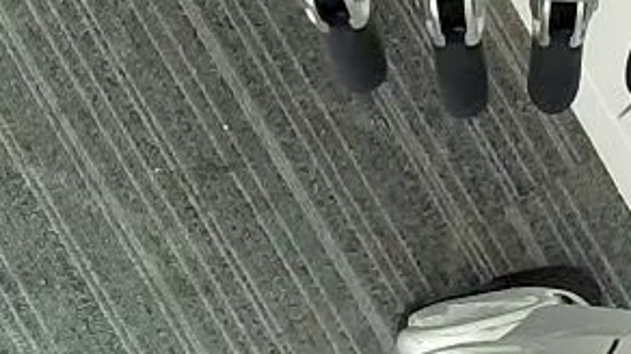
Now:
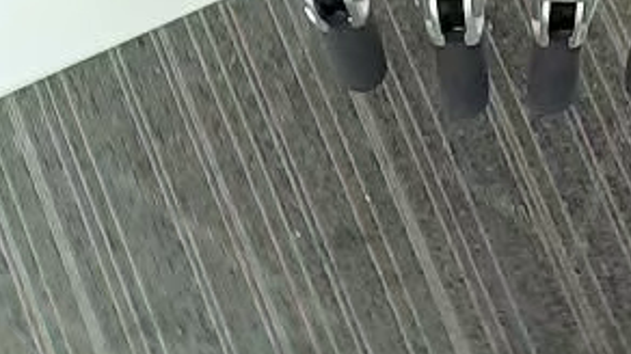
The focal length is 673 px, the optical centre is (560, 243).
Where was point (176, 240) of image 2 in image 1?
[25, 190]
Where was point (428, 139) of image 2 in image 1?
[280, 63]
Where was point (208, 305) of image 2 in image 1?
[70, 251]
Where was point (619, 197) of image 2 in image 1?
hidden
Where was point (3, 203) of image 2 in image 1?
out of view
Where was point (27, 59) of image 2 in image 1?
out of view
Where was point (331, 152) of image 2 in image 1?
[180, 84]
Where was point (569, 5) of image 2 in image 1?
on the gripper
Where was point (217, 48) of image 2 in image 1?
out of view
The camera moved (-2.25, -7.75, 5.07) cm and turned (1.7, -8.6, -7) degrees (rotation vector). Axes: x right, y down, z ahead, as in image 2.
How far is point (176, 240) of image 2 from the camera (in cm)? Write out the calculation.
In image 1: (25, 190)
Lens distortion: small
Corrected for the turn = (25, 190) rotated by (-1.7, 8.6, 7) degrees = (182, 162)
Shift in y = 162 - 240 = -78 px
Pixels from centre = 162 - 243 = -81 px
Depth = (focal length * move down - pixels from centre * move ahead) / shift = (673 * (-7.75) - (-81) * 5.07) / (-78) = (-5215.75 - (-410.67)) / (-78) = -4805.08 / (-78) = 61.6 cm
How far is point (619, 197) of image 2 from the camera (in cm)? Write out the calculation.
In image 1: hidden, so can't triangulate
Estimated depth ~ 60.9 cm
